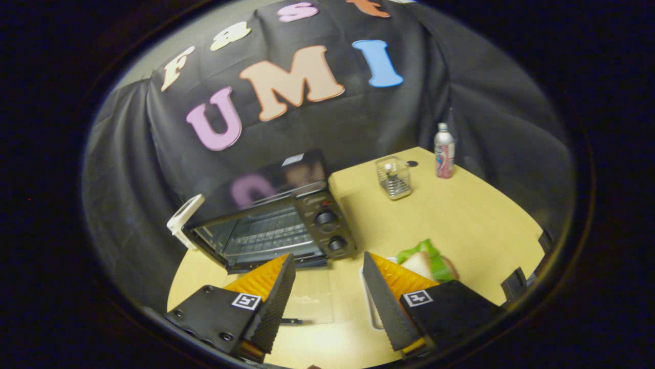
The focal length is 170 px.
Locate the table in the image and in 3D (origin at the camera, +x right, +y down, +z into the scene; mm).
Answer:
(460, 220), at (305, 79, 303)

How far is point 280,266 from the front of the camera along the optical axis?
0.373 feet

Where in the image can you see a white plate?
[369, 302]

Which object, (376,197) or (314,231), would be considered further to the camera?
(376,197)

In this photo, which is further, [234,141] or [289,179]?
[234,141]

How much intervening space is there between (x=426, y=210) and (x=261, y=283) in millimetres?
401

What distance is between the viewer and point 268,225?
1.369 ft

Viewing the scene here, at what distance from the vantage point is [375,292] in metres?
0.093

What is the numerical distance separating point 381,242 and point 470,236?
0.682ft

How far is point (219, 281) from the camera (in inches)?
12.15

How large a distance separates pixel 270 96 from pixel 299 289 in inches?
28.39

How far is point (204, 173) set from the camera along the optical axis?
676 mm

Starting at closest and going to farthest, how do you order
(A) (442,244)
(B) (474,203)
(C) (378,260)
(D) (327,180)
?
(C) (378,260)
(D) (327,180)
(A) (442,244)
(B) (474,203)

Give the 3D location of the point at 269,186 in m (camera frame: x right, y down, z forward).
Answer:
(-0.106, -0.009, 0.275)

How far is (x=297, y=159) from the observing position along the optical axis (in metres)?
0.383

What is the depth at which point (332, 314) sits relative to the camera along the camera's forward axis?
0.681ft

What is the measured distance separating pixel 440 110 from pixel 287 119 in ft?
2.383

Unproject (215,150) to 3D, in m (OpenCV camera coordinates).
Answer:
(-0.540, -0.220, 0.626)

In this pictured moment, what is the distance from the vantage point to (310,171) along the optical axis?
282mm
